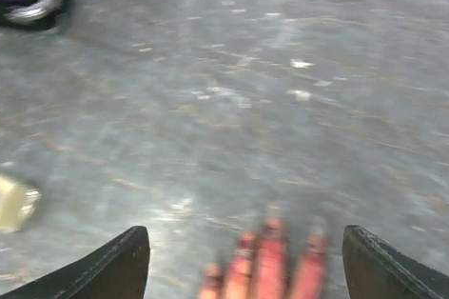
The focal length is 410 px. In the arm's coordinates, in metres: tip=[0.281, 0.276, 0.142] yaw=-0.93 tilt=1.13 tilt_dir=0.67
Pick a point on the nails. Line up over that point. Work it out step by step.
Nails: pixel (270, 229)
Spot straight below the gripper: (257, 257)
Offset right in the picture ≈ 0.009 m
Offset up in the picture ≈ 0.018 m
Picture right, in the arm's axes = (cos(yaw), sin(yaw)) = (cos(-0.93), sin(-0.93)) = (0.598, -0.802)
Picture up, in the arm's axes = (-sin(yaw), cos(yaw)) = (0.802, 0.598)
Move = offset right × picture right + offset up × picture up = 0.009 × (0.598, -0.802) + 0.018 × (0.802, 0.598) = (0.020, 0.004) m
Goal = tip + move = (0.281, 0.276) + (0.020, 0.004) = (0.301, 0.280) m
Length of the move = √(0.020² + 0.004²) = 0.02040 m
Lined up already (within 0.02 m)? 0.02040 ≥ 0.02, so no
